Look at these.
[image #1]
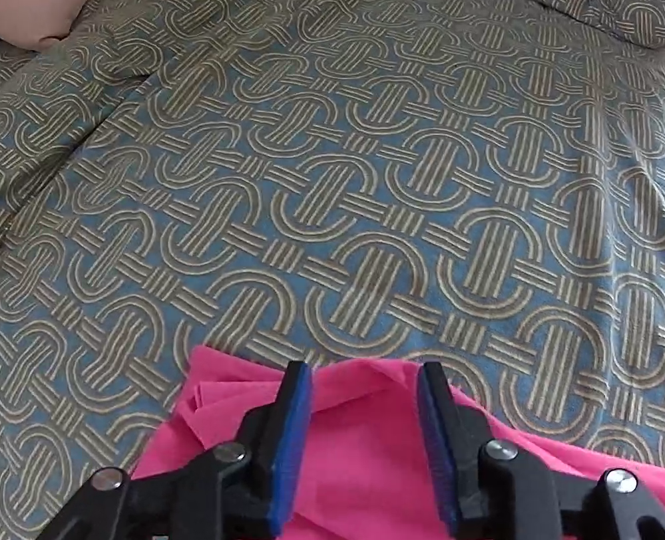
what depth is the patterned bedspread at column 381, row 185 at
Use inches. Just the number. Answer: 11.6
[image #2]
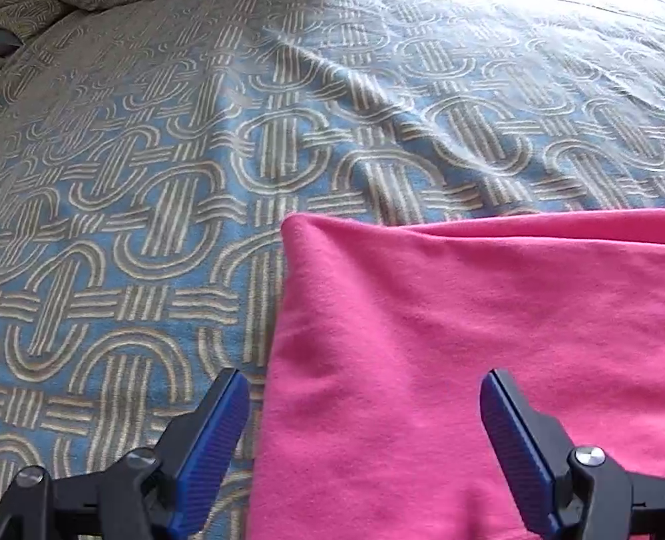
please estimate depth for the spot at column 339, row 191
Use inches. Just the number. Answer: 8.4
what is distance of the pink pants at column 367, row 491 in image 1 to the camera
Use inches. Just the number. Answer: 7.1
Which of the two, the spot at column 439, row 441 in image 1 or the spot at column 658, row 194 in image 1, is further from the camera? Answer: spot at column 658, row 194 in image 1
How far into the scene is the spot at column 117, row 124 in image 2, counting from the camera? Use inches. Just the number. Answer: 11.2
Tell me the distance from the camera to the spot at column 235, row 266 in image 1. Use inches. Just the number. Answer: 10.6
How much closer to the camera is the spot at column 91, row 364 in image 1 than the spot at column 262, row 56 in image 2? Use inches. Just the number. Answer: 3.5
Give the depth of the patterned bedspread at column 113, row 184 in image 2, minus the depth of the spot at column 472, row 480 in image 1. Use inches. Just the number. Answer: 6.5
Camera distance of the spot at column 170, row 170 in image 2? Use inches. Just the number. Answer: 9.4
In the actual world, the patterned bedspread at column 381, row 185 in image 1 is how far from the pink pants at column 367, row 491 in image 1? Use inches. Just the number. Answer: 8.1
